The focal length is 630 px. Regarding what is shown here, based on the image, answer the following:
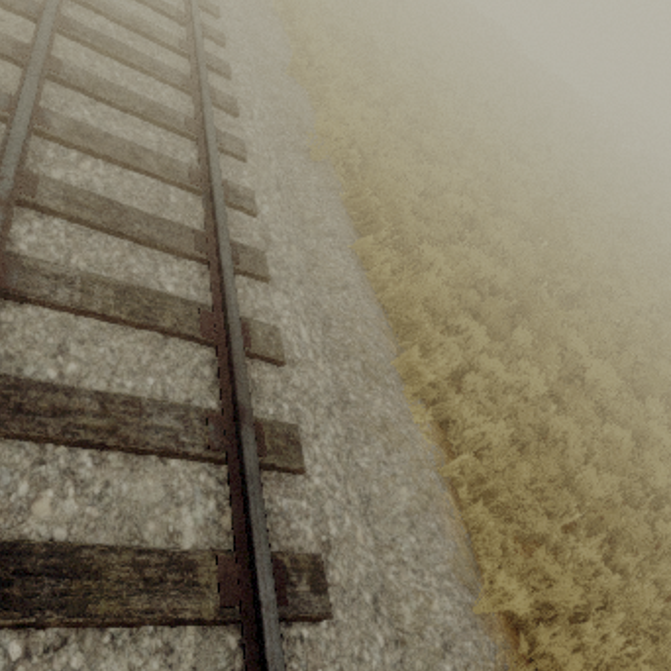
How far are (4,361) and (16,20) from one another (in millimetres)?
4743

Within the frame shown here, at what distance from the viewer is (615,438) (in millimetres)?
7907

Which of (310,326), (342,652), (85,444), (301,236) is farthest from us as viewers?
(301,236)

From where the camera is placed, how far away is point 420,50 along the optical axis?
1976 centimetres

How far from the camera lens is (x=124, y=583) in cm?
332

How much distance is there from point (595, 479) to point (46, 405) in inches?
217

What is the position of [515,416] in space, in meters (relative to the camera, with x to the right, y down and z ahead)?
(2.21, 1.01, 7.40)

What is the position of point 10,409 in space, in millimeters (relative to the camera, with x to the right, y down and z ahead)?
(-1734, 434, 3825)

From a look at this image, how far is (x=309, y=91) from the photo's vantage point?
11775mm

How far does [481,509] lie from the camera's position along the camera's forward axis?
558cm

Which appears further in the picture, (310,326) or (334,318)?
(334,318)

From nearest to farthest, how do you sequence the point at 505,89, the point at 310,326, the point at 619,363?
the point at 310,326, the point at 619,363, the point at 505,89

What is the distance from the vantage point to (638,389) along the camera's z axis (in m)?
9.70

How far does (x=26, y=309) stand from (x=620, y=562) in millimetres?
5828

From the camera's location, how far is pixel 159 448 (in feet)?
13.3

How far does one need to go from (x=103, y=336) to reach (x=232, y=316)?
35.3 inches

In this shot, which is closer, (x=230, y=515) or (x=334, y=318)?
(x=230, y=515)

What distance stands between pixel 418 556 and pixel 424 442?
1416mm

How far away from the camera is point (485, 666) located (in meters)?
4.11

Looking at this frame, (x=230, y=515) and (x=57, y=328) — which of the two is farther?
(x=57, y=328)

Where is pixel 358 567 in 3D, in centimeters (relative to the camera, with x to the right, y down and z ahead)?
(16, 156, 411)

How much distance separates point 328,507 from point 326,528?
7.5 inches
